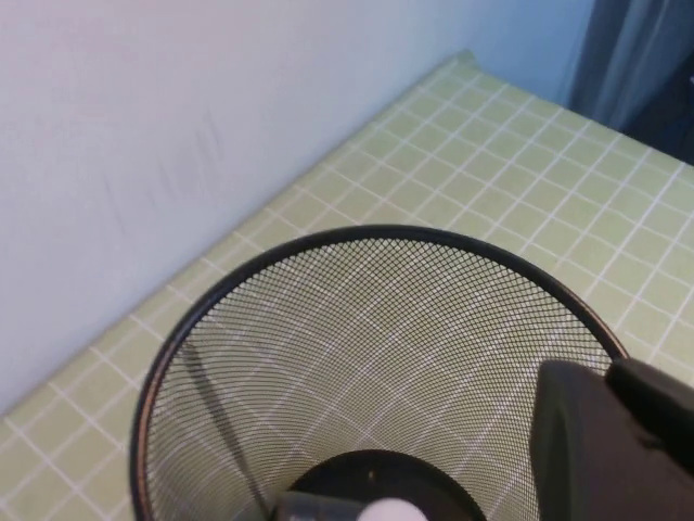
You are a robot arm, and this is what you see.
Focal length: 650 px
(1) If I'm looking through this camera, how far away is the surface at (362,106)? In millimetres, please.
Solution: 695 millimeters
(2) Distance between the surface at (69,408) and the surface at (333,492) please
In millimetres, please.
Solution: 245 millimeters
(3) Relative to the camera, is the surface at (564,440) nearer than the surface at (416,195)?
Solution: Yes
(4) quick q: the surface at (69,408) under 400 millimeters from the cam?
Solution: No
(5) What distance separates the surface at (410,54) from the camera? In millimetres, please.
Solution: 707 millimeters
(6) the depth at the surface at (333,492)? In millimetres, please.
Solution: 507 millimeters
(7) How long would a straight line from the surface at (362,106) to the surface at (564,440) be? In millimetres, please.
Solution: 634 millimeters
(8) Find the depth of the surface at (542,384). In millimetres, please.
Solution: 110 millimeters
